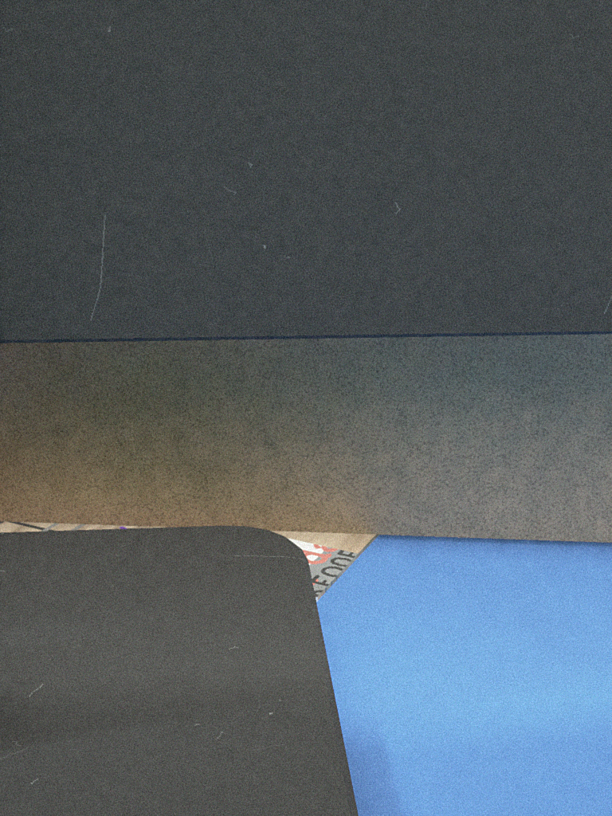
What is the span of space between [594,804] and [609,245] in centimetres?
12.4

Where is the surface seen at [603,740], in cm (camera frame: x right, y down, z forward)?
(7.2, 8.1, 23.4)

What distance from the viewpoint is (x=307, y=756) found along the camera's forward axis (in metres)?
0.210

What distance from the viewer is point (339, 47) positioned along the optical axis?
0.197m

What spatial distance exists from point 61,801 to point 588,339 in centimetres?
21.0

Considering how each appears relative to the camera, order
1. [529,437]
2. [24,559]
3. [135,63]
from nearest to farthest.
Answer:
[135,63], [24,559], [529,437]

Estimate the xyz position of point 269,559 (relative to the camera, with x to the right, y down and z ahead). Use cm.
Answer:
(-1.1, 4.7, 29.9)

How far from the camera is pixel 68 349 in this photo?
0.326 m

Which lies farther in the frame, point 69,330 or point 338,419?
point 338,419

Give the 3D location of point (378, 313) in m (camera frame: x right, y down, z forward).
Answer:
(0.016, -0.021, 0.215)

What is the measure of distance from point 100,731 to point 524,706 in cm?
10.7

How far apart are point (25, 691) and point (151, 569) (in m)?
0.066

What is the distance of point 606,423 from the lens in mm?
322

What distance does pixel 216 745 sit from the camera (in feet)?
0.701

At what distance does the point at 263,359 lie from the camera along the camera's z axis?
0.323 meters

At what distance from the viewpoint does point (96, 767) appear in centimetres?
20.6

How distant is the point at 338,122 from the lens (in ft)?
0.661

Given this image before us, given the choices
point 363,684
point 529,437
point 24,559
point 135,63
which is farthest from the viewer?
point 529,437

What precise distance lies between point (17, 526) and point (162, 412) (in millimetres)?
68

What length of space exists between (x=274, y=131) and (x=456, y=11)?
4.4 cm

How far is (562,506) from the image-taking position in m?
0.332

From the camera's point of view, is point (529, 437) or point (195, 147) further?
point (529, 437)
